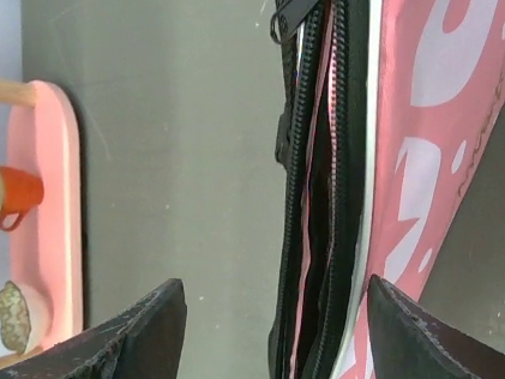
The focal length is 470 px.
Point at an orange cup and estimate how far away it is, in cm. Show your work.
Pixel: (13, 190)
Endpoints: (14, 168), (14, 229)
Apparent size = 229 - 168 = 61 px
Actual size ≈ 8.1 cm
Depth = focal length × actual size / apparent size = 470 × 8.1 / 61 = 62.4 cm
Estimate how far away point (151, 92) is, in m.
0.520
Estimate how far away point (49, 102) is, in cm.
60.1
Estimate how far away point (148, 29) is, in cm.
51.8
